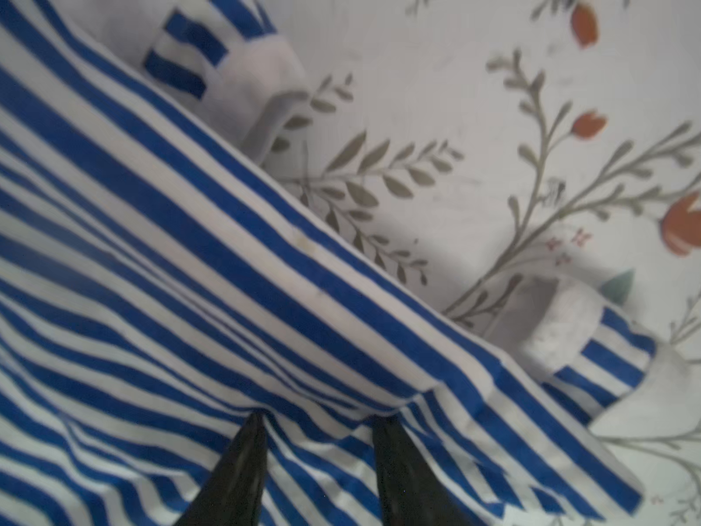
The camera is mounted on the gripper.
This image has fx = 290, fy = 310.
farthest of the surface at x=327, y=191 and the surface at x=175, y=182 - the surface at x=327, y=191
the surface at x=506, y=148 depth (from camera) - 86 millimetres
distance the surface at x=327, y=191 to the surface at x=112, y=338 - 71 millimetres
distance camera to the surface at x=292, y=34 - 76 millimetres
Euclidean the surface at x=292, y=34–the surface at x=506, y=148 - 65 millimetres
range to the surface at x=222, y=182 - 65 millimetres
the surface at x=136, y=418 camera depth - 83 millimetres
